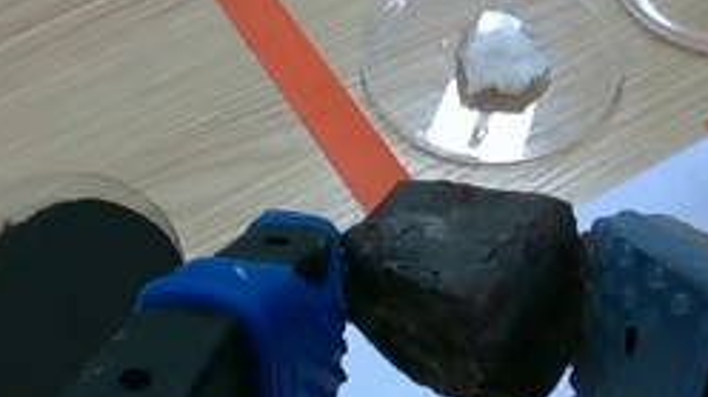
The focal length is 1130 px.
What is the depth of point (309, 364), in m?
0.14
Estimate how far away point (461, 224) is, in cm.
14.5
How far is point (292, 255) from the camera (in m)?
0.13
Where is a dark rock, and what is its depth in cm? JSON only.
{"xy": [461, 275], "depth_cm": 13.8}
